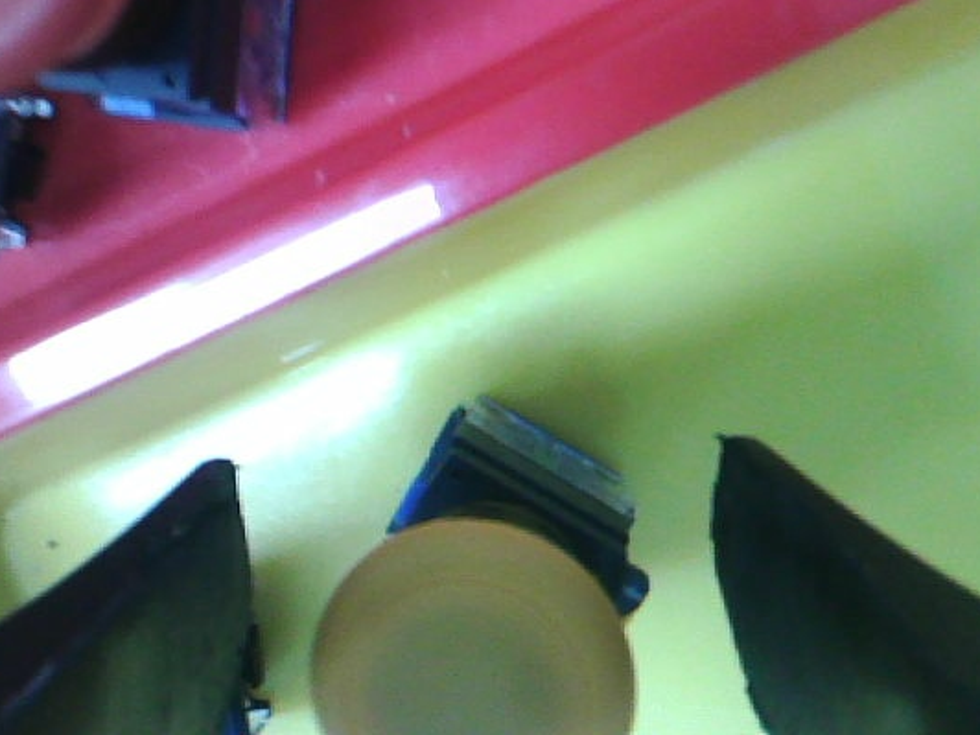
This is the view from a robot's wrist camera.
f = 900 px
Q1. Move the jaws to point at the yellow-capped push button at pixel (479, 671): how far each way?
A1. 0.2cm to the left and 0.5cm down.

Q2. Measure the sideways offset of the yellow plastic tray at pixel (846, 258) from the jaws.
A2. 6.7cm to the right.

Q3. Give the vertical distance between the gripper's pointing direction and the yellow plastic tray at pixel (846, 258) in the hand-mounted camera view.
A3. 1.4cm up.

Q4. Moving forward 3cm along where it's aimed, does the hand stay short of the yellow plastic tray at pixel (846, 258)? Write 1 for yes and 0 for no.
A4. 1

